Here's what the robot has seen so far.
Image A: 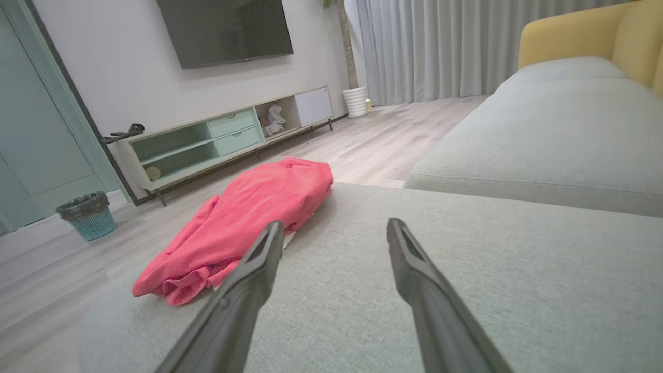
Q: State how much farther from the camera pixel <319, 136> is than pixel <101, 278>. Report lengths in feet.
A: 5.6 feet.
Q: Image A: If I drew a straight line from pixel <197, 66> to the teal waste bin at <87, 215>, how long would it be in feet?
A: 4.5 feet.
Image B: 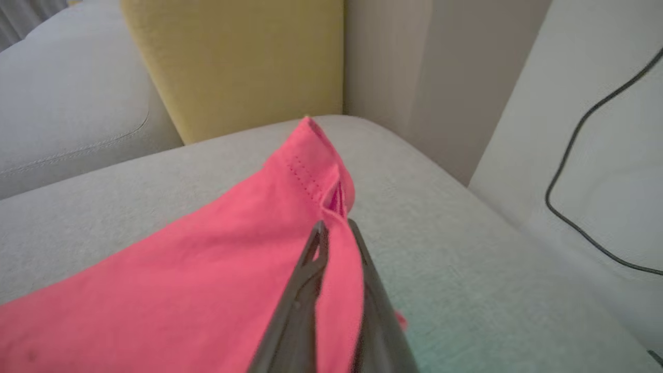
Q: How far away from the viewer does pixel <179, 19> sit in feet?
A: 1.0 feet.
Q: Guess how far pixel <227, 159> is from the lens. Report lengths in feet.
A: 0.9 feet.
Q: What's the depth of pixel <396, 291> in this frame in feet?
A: 0.5 feet.
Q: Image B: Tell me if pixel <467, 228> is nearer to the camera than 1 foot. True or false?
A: True.
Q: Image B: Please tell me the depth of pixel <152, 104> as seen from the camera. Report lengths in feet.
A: 1.5 feet.
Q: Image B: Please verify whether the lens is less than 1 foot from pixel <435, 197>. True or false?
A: True.
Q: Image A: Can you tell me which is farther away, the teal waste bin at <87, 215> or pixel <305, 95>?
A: Pixel <305, 95>.
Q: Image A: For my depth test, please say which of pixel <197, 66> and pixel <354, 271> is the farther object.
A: Pixel <197, 66>.
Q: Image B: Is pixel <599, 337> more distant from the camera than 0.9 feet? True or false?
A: False.
